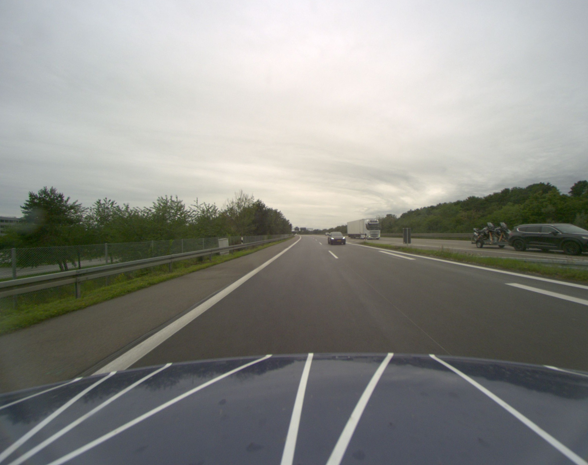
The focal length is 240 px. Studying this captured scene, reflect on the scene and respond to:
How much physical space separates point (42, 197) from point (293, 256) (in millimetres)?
33063

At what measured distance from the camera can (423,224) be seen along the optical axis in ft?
145

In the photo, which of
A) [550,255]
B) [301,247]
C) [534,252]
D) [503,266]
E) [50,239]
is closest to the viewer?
[503,266]

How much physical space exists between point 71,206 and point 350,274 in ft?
123

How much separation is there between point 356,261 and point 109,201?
144 feet

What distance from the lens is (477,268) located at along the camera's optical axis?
9.02 meters

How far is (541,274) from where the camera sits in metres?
6.85

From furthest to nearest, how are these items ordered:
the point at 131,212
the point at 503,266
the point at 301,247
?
1. the point at 301,247
2. the point at 131,212
3. the point at 503,266

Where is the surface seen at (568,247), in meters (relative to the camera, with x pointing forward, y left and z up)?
(11.99, -15.36, -0.85)

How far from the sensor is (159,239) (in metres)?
21.0

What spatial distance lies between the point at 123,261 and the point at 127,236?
2.57 meters

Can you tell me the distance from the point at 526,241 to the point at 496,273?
8.70 meters

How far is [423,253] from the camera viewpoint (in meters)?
14.0

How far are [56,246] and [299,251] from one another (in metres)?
29.5

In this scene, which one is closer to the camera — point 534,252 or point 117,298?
point 117,298

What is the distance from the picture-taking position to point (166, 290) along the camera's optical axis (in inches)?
307

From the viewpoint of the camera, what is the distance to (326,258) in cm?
1488

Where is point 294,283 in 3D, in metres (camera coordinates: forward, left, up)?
(7.88, -0.05, -1.71)

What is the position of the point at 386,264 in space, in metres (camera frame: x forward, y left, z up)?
(11.12, -4.52, -1.56)

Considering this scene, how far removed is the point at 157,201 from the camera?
81.0 feet

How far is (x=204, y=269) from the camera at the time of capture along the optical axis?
12.0 m

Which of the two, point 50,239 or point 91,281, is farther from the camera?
point 50,239

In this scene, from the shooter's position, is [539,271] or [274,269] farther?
[274,269]
